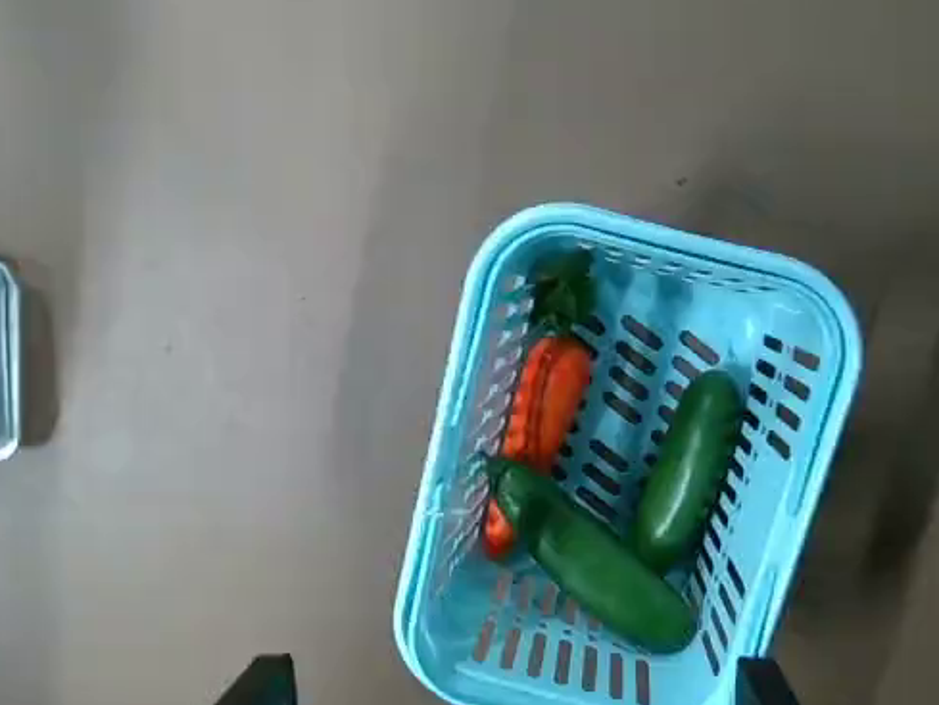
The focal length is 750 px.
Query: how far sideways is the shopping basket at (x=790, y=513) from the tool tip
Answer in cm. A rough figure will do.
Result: Right 13 cm.
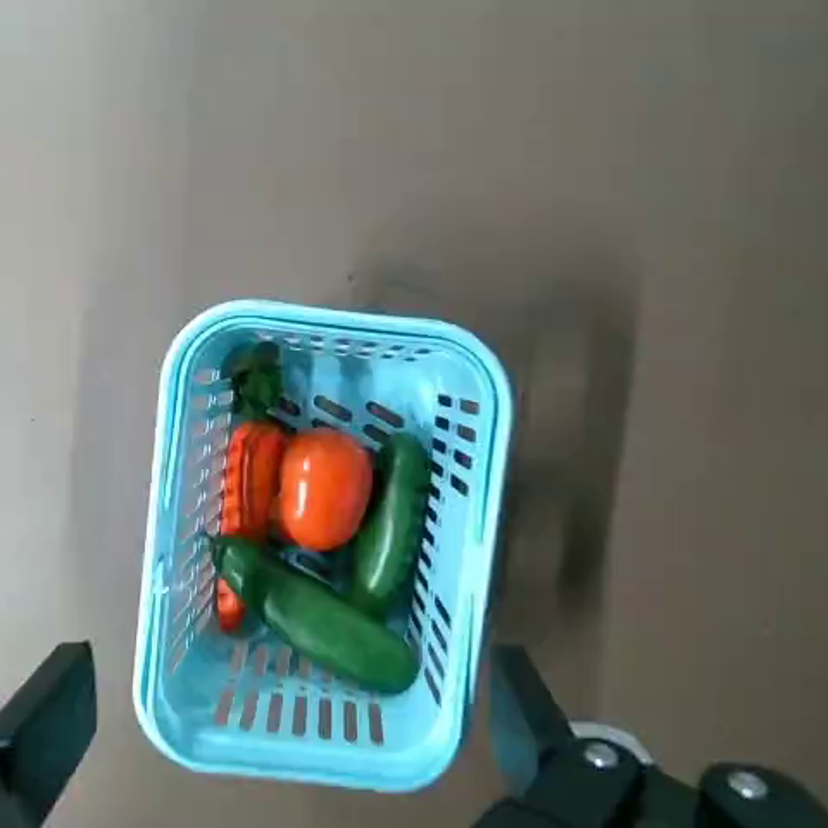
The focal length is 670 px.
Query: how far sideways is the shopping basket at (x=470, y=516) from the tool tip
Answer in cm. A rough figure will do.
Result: Right 9 cm.
